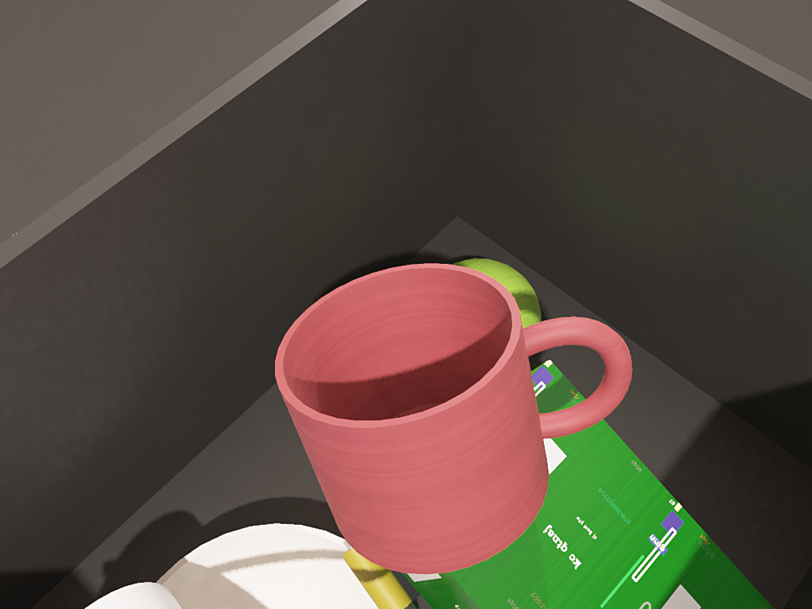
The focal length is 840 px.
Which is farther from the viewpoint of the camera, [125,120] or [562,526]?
[125,120]

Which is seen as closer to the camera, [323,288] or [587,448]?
[587,448]

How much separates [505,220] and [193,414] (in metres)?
0.218

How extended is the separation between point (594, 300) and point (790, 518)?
0.159 m

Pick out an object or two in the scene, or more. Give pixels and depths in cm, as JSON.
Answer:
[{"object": "mug", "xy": [450, 452], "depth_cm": 27.0}]

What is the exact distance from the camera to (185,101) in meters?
0.612

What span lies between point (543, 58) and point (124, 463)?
28.3cm

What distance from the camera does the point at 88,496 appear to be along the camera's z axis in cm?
40.5

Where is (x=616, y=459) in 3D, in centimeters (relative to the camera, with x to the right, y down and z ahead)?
(9.3, 6.8, 37.0)

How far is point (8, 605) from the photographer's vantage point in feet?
1.344

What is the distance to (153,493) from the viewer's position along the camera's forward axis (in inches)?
17.98

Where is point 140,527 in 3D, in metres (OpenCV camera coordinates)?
(-0.142, 0.120, 0.450)

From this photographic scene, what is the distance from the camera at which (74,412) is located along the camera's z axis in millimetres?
355

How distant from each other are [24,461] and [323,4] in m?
0.447

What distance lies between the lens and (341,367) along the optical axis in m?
0.340

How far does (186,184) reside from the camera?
322 mm

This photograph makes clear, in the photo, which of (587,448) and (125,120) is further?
(125,120)

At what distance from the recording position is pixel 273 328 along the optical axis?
0.448 m
